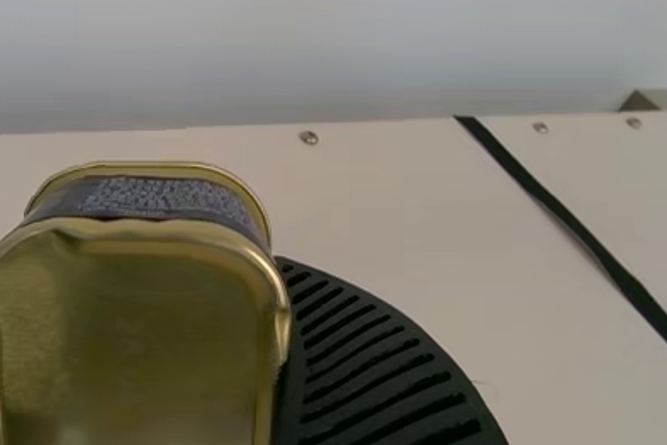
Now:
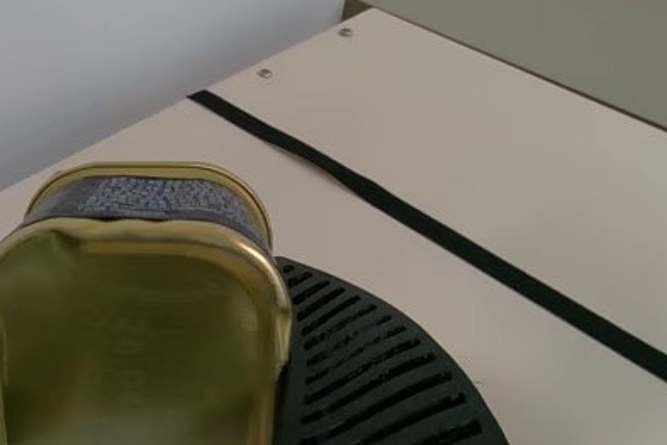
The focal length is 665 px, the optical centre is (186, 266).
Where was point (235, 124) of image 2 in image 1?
[499, 163]
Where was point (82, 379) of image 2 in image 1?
moved
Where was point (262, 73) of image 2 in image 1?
[536, 126]
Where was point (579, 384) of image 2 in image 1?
out of view
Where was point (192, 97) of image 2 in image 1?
[459, 120]
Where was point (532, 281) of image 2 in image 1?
out of view
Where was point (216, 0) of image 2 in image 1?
[519, 34]
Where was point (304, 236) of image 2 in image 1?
[553, 305]
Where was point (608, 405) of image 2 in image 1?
out of view
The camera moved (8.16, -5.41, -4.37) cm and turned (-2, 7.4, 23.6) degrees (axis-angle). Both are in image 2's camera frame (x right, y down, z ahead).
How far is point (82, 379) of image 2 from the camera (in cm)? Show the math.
Same point in image 1: it moved, so can't triangulate
Depth ≈ 10.1 cm
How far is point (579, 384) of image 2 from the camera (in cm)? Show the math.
Same point in image 1: out of view, so can't triangulate
Depth ≈ 41.6 cm
